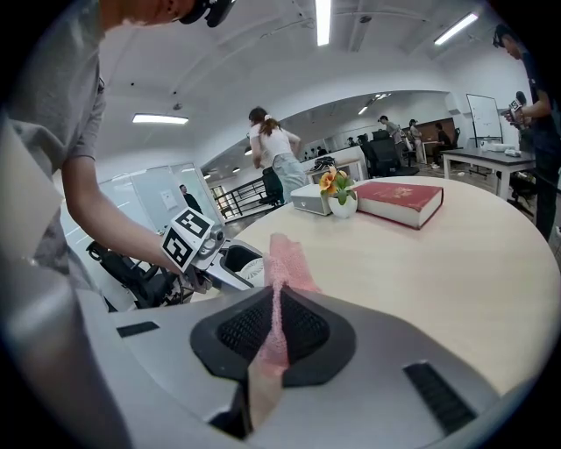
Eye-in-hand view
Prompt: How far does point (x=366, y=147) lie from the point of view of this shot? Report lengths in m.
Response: From the look of it, point (x=366, y=147) is 2.1 meters from the camera.

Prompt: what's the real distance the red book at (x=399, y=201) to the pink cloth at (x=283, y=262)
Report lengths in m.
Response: Between the red book at (x=399, y=201) and the pink cloth at (x=283, y=262), the distance is 0.3 meters.

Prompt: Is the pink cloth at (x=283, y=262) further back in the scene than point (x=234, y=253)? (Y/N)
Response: N

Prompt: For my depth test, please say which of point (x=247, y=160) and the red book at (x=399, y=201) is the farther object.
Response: Seen from the camera, of point (x=247, y=160) and the red book at (x=399, y=201) the further one is point (x=247, y=160).

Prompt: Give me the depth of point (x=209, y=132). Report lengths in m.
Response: The depth of point (x=209, y=132) is 3.2 meters.

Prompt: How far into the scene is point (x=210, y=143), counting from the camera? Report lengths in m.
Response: The picture puts point (x=210, y=143) at a depth of 3.3 meters.

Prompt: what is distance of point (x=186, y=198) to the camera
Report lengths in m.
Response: The z-distance from the camera to point (x=186, y=198) is 3.2 meters.

